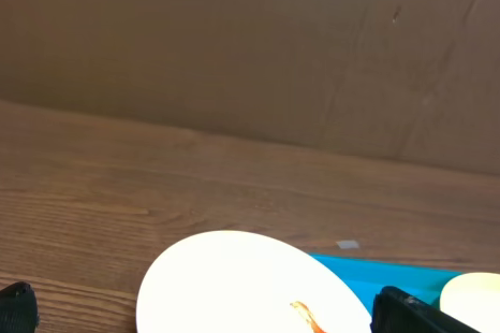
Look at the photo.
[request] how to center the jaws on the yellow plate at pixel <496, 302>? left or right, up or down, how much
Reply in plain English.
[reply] 284 mm to the right and 184 mm down to line up with the yellow plate at pixel <496, 302>.
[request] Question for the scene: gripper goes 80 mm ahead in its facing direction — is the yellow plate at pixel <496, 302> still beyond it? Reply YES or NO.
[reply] YES
